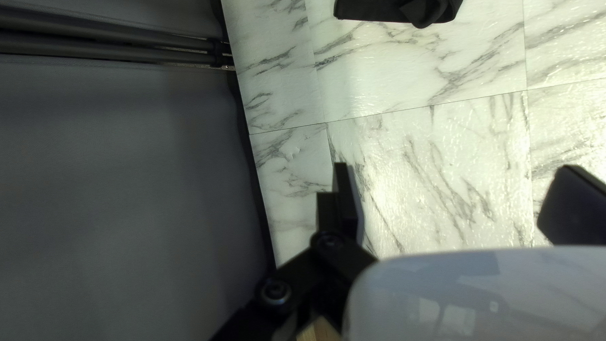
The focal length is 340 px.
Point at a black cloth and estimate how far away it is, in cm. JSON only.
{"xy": [402, 13], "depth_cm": 50.9}
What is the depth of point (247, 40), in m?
0.615
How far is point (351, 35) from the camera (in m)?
0.553
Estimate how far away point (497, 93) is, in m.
0.503
